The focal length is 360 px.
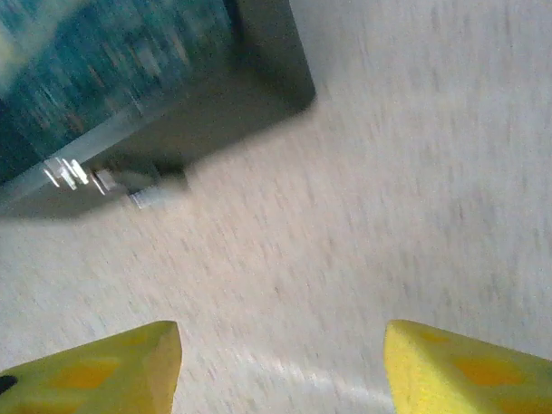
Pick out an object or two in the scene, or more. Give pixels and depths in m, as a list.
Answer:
- pale fitting (139,192): 0.229 m

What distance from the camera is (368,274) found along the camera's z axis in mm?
186

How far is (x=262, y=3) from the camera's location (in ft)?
0.514

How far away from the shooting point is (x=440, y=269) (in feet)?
0.559

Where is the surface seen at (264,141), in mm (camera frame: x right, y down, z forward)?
(-7, -40, 218)

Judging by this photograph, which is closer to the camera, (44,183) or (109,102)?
(109,102)

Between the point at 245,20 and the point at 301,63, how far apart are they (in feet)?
0.222

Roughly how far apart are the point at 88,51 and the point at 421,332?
18.0 centimetres

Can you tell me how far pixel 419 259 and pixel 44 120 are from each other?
20.3 centimetres

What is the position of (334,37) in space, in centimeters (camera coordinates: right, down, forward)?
(3.3, -9.5, 19.9)

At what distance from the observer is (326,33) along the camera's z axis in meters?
0.201

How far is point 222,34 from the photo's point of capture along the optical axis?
131mm

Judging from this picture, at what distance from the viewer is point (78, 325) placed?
29.5 cm

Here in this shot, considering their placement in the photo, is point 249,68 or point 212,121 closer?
point 249,68

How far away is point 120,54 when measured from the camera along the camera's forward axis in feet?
0.507

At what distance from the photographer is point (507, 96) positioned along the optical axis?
160 mm

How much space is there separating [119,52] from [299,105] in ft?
0.297

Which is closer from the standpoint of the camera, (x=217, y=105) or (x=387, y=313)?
(x=217, y=105)
